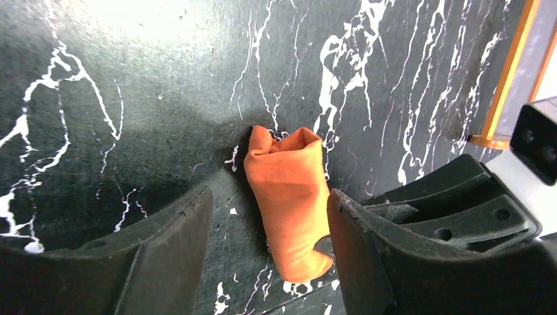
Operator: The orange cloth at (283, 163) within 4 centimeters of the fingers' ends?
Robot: Yes
